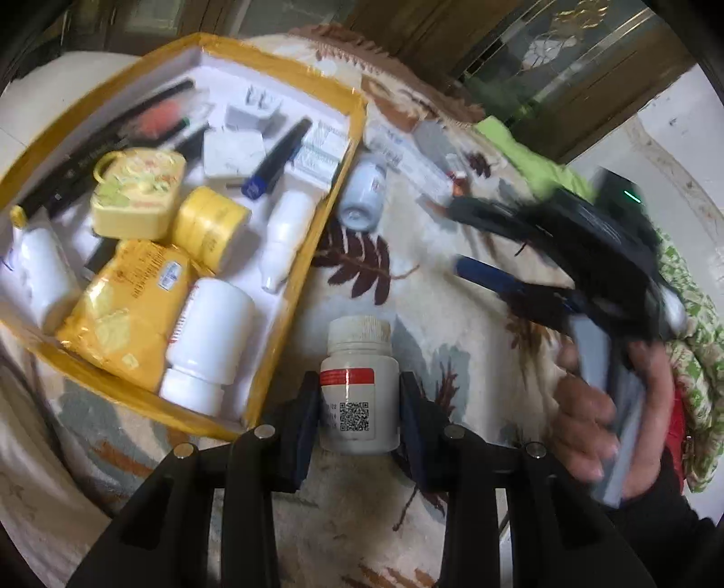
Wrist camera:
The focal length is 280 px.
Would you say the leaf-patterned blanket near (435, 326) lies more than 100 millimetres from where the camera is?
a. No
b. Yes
b.
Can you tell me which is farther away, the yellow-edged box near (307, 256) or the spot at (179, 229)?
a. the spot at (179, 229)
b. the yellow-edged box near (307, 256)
b.
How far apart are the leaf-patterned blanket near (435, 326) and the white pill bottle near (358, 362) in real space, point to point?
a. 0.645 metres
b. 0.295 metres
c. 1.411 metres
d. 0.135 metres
d.
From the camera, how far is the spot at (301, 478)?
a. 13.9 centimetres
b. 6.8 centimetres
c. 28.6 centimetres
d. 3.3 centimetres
b.
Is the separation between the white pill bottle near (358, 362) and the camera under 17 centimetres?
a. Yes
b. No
a.
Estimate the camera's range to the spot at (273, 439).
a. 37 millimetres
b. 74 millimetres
b.
